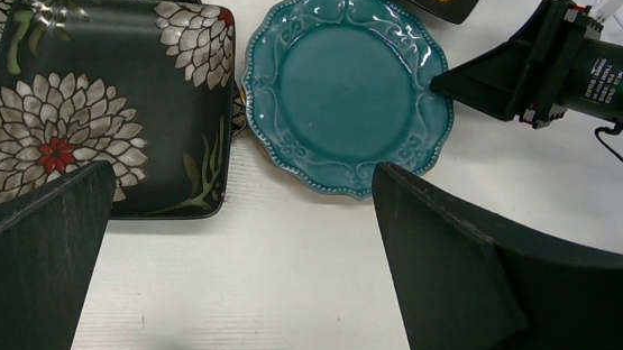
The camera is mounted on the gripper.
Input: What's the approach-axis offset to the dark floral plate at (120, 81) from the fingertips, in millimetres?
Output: The dark floral plate at (120, 81): 179 millimetres.
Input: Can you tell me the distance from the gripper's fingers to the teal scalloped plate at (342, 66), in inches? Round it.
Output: Around 11 inches to the teal scalloped plate at (342, 66).
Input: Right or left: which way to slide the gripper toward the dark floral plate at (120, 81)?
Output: The dark floral plate at (120, 81)? left.
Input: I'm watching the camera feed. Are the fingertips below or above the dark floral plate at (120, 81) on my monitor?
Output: The fingertips appear below the dark floral plate at (120, 81) in the picture.
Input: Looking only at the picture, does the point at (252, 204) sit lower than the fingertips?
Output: Yes.
